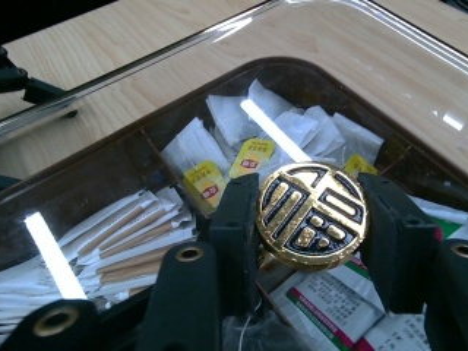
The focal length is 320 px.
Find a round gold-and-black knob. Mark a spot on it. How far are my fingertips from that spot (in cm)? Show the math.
Where the fingertips would meet: at (305, 193), depth ≈ 11.2 cm
Round gold-and-black knob: at (310, 206), depth ≈ 8.7 cm
Ahead = object depth − fingertip depth = 8.7 − 11.2 = -2.5 cm
Right of the fingertips ≈ 0.0 cm
Down from the fingertips ≈ 0.2 cm
Straight-line distance = √(ahead² + right² + down²) = √((-2.5)² + 0.0² + 0.2²) = 2.5 cm
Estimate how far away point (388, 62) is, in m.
0.329
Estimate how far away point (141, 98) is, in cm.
30.8
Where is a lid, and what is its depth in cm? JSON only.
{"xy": [424, 95], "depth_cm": 30.1}
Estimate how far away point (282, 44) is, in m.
0.348
